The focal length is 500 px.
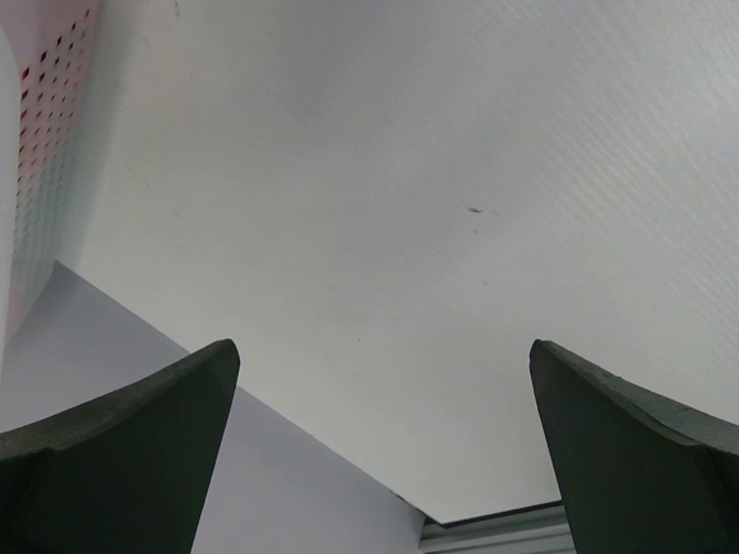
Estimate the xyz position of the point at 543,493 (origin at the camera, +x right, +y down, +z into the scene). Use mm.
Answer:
(154, 192, 431)

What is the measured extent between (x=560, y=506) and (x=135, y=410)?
45.2 centimetres

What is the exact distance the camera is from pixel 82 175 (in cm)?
33.7

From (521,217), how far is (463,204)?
0.101ft

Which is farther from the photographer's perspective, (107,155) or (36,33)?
(107,155)

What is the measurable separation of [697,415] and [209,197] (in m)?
0.29

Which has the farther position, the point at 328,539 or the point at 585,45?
the point at 328,539

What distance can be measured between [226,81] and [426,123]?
4.17 inches

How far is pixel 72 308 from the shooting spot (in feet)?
1.52

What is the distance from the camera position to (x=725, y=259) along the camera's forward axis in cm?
24.1

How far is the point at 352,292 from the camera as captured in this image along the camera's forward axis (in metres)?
0.34

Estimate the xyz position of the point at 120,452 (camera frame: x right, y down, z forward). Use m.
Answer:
(-0.043, 0.030, 0.086)

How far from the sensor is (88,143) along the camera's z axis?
0.32 m

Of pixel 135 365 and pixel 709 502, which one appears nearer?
pixel 709 502

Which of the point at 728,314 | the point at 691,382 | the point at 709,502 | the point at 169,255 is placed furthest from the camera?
the point at 169,255

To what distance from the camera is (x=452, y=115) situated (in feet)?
0.78

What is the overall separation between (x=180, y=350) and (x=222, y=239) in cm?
21.5

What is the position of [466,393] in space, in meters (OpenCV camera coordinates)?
(0.073, 0.087, 0.370)

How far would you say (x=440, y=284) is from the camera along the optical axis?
30.8cm

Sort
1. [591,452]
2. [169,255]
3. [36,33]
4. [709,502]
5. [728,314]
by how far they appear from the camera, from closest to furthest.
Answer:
[709,502], [591,452], [36,33], [728,314], [169,255]

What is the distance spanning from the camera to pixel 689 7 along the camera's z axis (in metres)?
0.18

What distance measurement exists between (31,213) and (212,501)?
0.31 meters

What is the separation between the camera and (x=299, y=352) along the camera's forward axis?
0.40m
